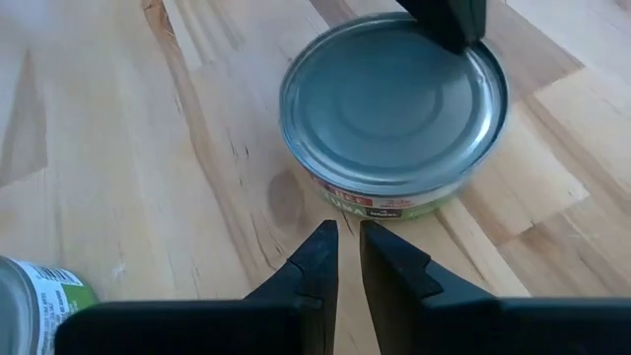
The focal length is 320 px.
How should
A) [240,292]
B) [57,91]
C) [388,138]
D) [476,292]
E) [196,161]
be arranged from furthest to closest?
[57,91] → [196,161] → [240,292] → [388,138] → [476,292]

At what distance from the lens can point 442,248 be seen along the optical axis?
0.414ft

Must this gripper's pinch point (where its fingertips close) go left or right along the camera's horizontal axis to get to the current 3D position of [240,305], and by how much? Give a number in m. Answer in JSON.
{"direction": "left", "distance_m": 0.019}

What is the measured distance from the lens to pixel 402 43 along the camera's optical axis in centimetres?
12.3

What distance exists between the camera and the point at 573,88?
5.72 inches

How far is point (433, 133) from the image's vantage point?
11.1 cm

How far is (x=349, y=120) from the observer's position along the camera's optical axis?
0.386 feet

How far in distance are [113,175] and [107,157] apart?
1.3 cm

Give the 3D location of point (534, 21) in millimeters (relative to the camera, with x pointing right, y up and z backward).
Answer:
(112, 82, -165)

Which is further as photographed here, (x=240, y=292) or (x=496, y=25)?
(x=496, y=25)

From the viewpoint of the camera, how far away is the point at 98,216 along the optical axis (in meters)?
0.16

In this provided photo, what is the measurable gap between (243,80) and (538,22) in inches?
6.29

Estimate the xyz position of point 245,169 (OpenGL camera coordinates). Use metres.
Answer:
(-0.036, 0.005, -0.158)

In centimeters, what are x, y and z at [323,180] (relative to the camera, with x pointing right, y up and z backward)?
(0.2, -0.1, -11.1)

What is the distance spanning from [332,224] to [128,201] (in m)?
0.12

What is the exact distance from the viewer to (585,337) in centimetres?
3.6

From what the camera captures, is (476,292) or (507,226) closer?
(476,292)

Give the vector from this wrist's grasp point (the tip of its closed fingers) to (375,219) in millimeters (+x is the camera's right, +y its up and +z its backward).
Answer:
(13, 2, -25)

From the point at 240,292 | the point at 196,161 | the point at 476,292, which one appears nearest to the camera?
the point at 476,292

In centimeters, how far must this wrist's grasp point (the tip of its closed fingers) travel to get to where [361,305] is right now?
3.3

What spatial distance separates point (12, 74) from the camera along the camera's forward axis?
0.738 feet

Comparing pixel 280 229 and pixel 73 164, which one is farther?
pixel 73 164

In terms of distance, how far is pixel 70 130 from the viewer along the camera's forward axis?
7.51 inches

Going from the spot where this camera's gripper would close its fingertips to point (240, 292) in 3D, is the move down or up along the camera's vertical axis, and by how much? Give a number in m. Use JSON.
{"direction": "down", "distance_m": 0.028}

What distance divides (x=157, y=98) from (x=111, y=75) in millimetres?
46

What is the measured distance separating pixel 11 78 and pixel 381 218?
0.893ft

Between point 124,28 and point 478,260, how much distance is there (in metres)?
0.26
